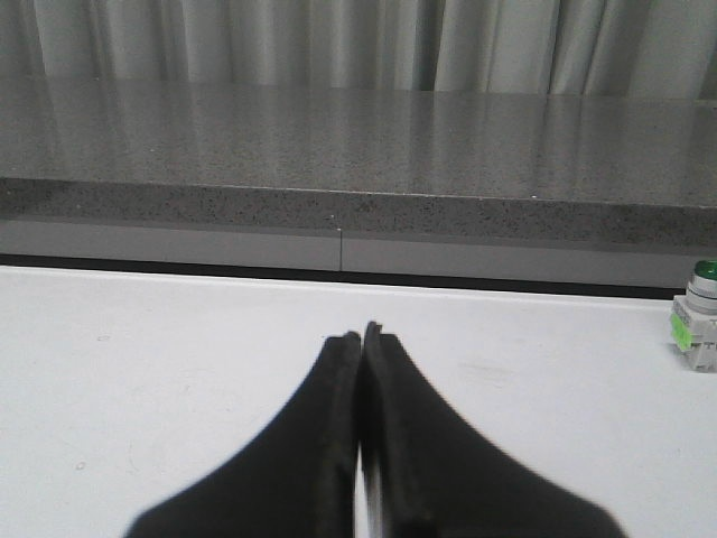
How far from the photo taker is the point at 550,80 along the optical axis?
3.508ft

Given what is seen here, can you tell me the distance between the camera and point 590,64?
1.050 meters

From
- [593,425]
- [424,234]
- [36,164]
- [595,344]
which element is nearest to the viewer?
[593,425]

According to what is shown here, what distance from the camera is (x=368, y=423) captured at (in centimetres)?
10.4

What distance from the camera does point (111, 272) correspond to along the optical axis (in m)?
0.557

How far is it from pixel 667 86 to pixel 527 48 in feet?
1.000

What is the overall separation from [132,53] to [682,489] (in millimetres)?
1144

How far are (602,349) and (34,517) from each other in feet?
1.339

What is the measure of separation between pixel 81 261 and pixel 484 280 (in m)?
0.410

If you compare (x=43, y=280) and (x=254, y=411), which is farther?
(x=43, y=280)

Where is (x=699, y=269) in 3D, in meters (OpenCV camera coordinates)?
(0.250, 0.019, 0.408)

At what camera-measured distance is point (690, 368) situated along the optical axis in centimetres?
42.8

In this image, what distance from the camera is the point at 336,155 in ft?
2.030

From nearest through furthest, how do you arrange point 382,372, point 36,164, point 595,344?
point 382,372 → point 595,344 → point 36,164

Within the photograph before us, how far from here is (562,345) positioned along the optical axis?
0.453m

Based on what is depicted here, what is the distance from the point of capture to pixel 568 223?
497 millimetres

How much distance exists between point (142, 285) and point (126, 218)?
2.63 inches

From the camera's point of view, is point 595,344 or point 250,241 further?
point 250,241

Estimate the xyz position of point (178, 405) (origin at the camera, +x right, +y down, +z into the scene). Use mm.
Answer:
(-125, 111, 381)

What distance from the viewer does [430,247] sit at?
1.739ft

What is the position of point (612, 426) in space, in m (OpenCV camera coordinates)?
(0.168, 0.121, 0.369)

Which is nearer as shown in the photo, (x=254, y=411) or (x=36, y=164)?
(x=254, y=411)

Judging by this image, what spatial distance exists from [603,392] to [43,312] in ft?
1.529
